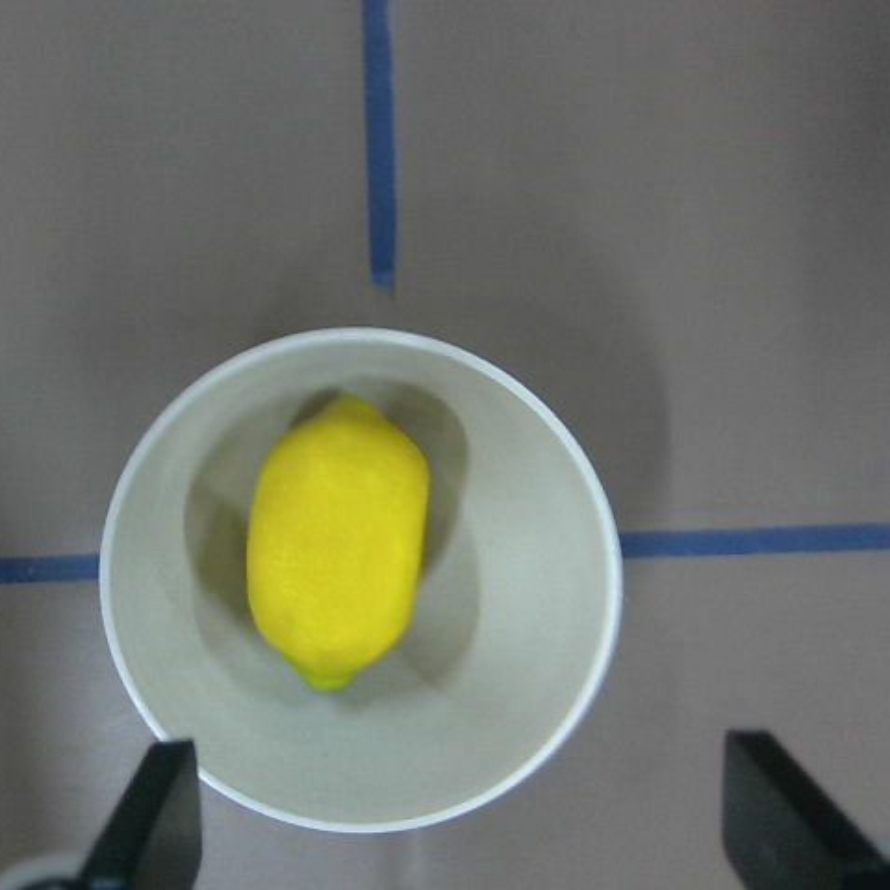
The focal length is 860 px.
- What is the projected distance from the fingertips to the bowl near (492, 675) along the approach direction?
(a) 13.6 centimetres
(b) 45.3 centimetres
(c) 24.8 centimetres
- (a) 13.6 centimetres
- Is the bowl near (492, 675) on the gripper's line, within 2.3 centimetres?
(a) Yes
(b) No
- (b) No
